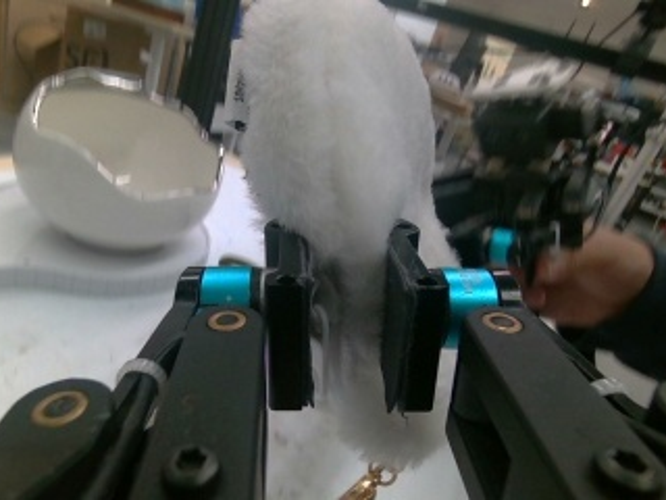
> Which is at less depth: the point at 84,59 or the point at 321,284? Tell me briefly.
The nearer one is the point at 321,284.
> Would you say the point at 48,194 or the point at 136,167 is farther from the camera? Tell me briefly.
The point at 136,167 is the farther one.
> is the point at 356,123 behind the point at 119,123 depth-wise
nope
> camera to the point at 369,223 distance pls
Tell me briefly.
0.10 m, roughly.
